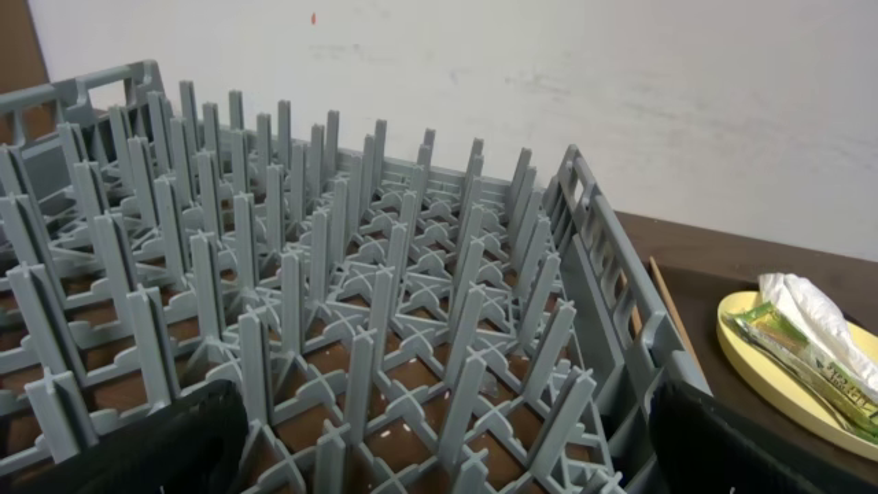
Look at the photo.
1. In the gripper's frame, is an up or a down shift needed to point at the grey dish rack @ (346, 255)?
Down
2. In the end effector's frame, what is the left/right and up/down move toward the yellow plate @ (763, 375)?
25.4 cm right; 17.2 cm down
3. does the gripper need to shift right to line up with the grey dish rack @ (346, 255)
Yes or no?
No
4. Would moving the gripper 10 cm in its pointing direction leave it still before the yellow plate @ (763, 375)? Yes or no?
Yes
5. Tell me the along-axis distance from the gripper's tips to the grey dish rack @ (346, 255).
About 27.5 cm
